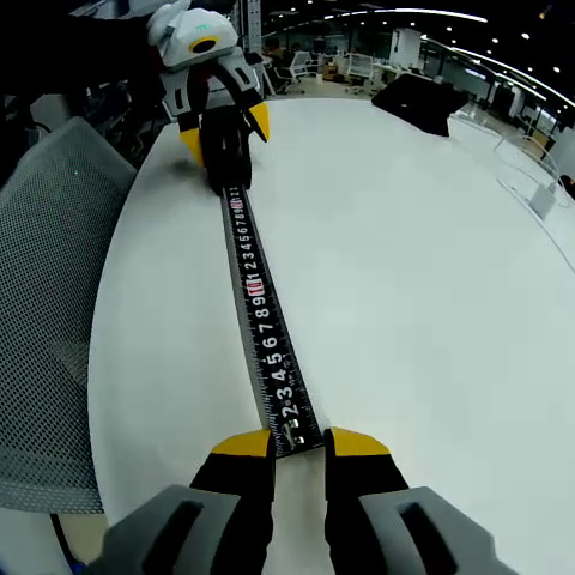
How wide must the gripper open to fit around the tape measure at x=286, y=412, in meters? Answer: 0.027 m
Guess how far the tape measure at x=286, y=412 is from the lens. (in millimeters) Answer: 118 mm
